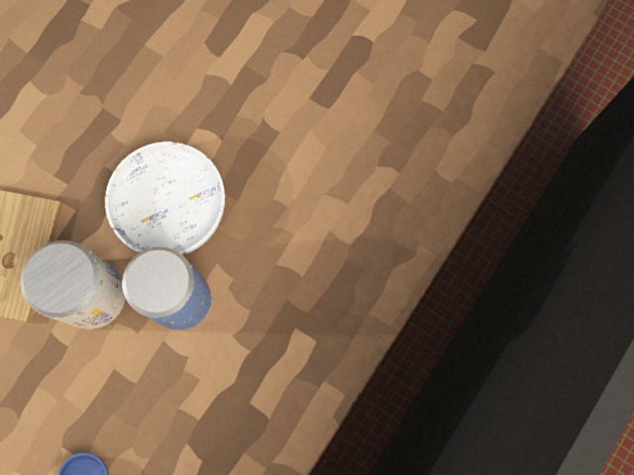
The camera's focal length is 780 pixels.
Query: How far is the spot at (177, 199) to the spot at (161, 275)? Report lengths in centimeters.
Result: 15.6
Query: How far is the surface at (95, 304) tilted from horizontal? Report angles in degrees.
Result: 90
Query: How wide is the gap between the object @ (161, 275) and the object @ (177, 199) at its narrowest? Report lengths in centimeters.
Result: 0.9
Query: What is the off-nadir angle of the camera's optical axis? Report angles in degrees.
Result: 13
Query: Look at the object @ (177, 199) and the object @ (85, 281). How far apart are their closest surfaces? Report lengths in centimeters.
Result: 2.7
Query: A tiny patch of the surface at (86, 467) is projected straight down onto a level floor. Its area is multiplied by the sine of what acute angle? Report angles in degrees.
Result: 90
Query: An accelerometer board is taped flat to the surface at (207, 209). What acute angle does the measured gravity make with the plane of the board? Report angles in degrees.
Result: 90
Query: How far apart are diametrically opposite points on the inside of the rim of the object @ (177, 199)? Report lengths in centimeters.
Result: 12.1
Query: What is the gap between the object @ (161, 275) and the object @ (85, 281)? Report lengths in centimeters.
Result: 2.5
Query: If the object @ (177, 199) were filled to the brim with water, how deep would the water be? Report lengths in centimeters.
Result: 2.1
